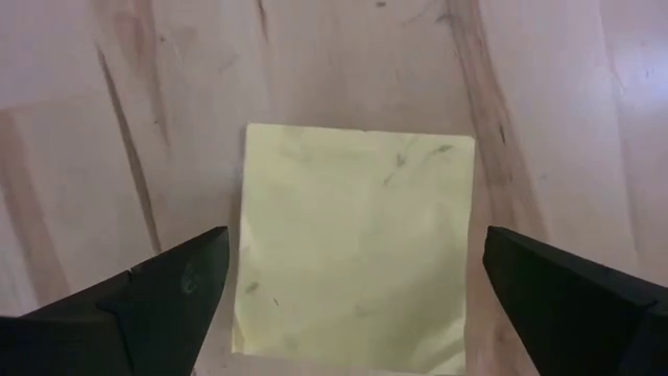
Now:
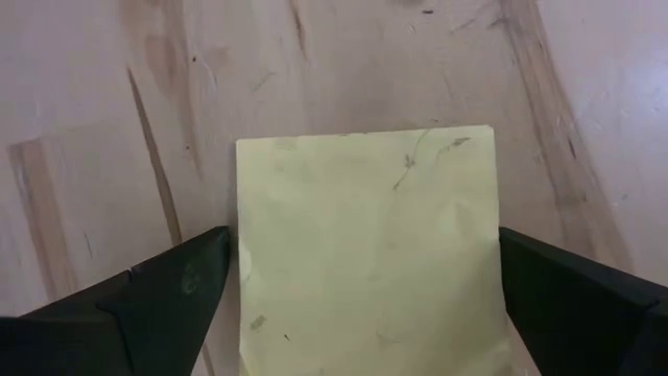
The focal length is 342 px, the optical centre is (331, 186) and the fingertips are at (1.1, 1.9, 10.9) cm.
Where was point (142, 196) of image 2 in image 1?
[112, 165]
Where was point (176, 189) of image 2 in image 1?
[145, 158]
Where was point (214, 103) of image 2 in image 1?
[182, 86]
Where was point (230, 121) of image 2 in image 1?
[197, 101]
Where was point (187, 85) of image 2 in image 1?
[155, 63]
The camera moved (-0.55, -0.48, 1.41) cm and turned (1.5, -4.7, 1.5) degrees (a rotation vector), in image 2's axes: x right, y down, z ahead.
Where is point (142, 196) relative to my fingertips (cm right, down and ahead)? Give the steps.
Match in image 1: (112, 165)
Lens distortion: small
With the camera's turn undone = (112, 165) rotated by (-1.5, 4.7, -1.5) degrees = (150, 180)
Parallax in y = 180 - 196 = -16 px
Pixels from centre = 180 - 186 = -6 px
Depth = (focal length * move down - pixels from centre * move ahead) / parallax = (342 * (-0.48) - (-6) * 1.41) / (-16) = (-164.16 - (-8.46)) / (-16) = -155.7 / (-16) = 9.7 cm
Right of the camera = (x - centre x) * depth / focal length = (142 - 331) * 9.7 / 342 = -5.4 cm
Down from the camera = (y - centre y) * depth / focal length = (196 - 186) * 9.7 / 342 = 0.3 cm
From the fingertips = (right, down, depth) - fingertips = (-5.4, 0.3, 9.7) - (1.1, 1.9, 10.9) = (-6.5, -1.6, -1.2) cm
Would closing now pinch that exact spot? no
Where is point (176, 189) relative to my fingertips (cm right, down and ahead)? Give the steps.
Match in image 1: (145, 158)
Lens distortion: small
With the camera's turn undone = (145, 158) rotated by (-1.5, 4.7, -1.5) degrees = (180, 172)
Parallax in y = 172 - 189 = -17 px
Pixels from centre = 172 - 186 = -14 px
Depth = (focal length * move down - pixels from centre * move ahead) / parallax = (342 * (-0.48) - (-14) * 1.41) / (-17) = (-164.16 - (-19.74)) / (-17) = -144.42 / (-17) = 8.5 cm
Right of the camera = (x - centre x) * depth / focal length = (176 - 331) * 8.5 / 342 = -3.9 cm
Down from the camera = (y - centre y) * depth / focal length = (189 - 186) * 8.5 / 342 = 0.1 cm
From the fingertips = (right, down, depth) - fingertips = (-3.9, 0.1, 8.5) - (1.1, 1.9, 10.9) = (-5.0, -1.8, -2.4) cm
Would closing now pinch that exact spot? no
